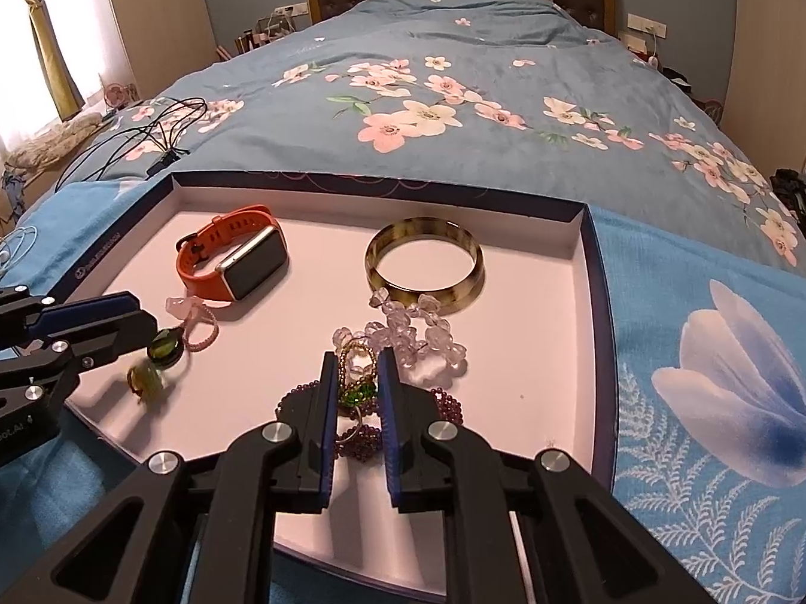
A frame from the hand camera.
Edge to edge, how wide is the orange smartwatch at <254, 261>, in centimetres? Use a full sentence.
For the orange smartwatch at <254, 261>, the width is 6.2 centimetres.
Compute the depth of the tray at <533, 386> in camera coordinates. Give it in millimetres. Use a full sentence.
The depth of the tray at <533, 386> is 136 millimetres.
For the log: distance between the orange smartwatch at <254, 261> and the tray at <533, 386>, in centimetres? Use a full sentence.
A straight line from the orange smartwatch at <254, 261> to the tray at <533, 386> would be 14.9 centimetres long.
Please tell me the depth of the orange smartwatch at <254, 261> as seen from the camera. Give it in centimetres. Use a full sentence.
Relative to the camera, the orange smartwatch at <254, 261> sits at a depth of 19.1 centimetres.
